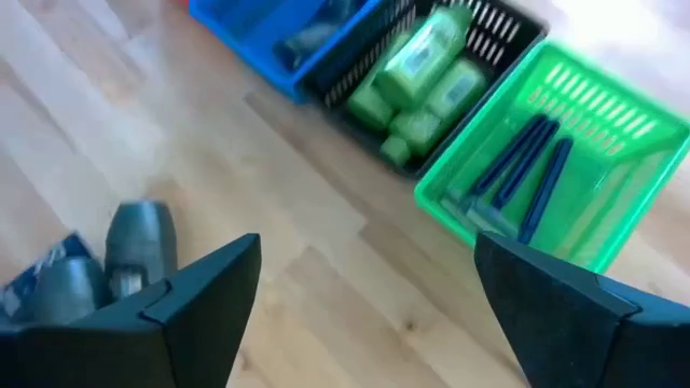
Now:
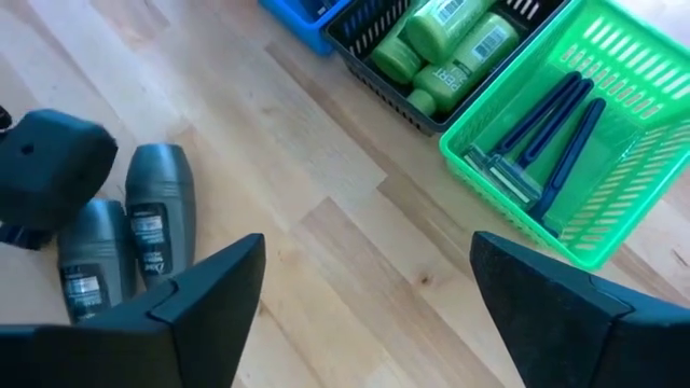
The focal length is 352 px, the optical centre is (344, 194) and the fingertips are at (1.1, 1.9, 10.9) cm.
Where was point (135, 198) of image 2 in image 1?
[115, 258]
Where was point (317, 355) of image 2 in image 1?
out of view
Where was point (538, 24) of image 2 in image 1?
[503, 69]
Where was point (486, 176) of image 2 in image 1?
[462, 219]
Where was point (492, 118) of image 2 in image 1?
[466, 159]
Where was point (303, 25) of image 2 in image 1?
[280, 79]
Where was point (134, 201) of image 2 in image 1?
[113, 260]
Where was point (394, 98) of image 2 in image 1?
[368, 148]
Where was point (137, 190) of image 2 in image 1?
[117, 249]
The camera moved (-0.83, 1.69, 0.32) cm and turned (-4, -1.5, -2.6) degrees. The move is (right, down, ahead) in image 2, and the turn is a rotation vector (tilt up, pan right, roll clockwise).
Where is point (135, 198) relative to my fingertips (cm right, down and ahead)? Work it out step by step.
In image 1: (115, 258)
Lens distortion: small
Without the rotation = (115, 258) rotated by (4, 1.5, 2.6) degrees = (128, 222)
Parallax in y = 222 − 198 = 24 px
Pixels from centre = 222 − 194 = 28 px
Depth = (focal length × move down − pixels from centre × move ahead) ÷ parallax = (352 × 1.69 − 28 × 0.32) ÷ 24 = (594.88 − 8.96) ÷ 24 = 585.92 ÷ 24 = 24.4 cm
Right of the camera ≈ -14.7 cm
Down from the camera ≈ 0.3 cm
Offset = (right, down, depth) − fingertips = (-14.7, 0.3, 24.4) − (1.1, 1.9, 10.9) = (-15.8, -1.6, 13.5) cm
If I closed now, would that point be between the fingertips? no
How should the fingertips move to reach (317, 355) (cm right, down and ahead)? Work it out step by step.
In image 1: out of view, so can't triangulate
Depth by eye ≈ 24.5 cm
Right of the camera = (x − centre x) × depth ÷ focal length = (317 − 344) × 24.5 ÷ 352 = -1.9 cm
Down from the camera = (y − centre y) × depth ÷ focal length = (355 − 194) × 24.5 ÷ 352 = 11.2 cm
Offset = (right, down, depth) − fingertips = (-1.9, 11.2, 24.5) − (1.1, 1.9, 10.9) = (-3.0, 9.3, 13.6) cm
If I closed now, would that point be between the fingertips? no
